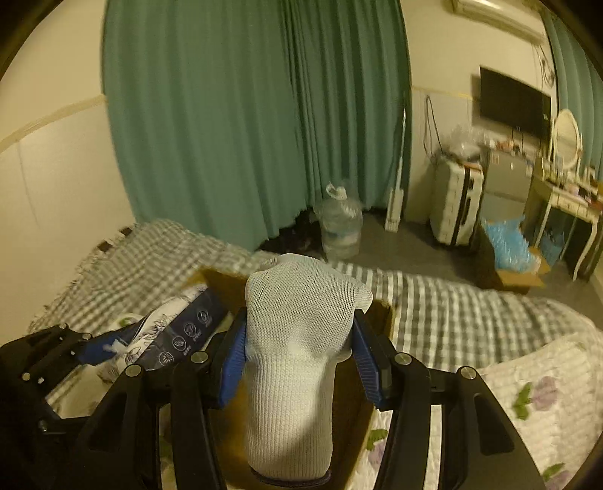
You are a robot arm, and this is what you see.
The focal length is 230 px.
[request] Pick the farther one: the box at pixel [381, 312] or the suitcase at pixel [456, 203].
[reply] The suitcase.
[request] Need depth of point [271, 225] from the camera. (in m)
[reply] 1.6 m.
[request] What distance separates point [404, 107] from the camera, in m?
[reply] 1.4 m.
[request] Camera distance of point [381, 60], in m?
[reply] 1.3 m.
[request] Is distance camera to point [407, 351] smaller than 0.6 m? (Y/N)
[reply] Y.
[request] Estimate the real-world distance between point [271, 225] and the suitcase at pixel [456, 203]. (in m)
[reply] 1.3 m.
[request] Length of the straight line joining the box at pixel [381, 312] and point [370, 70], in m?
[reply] 1.9 m.
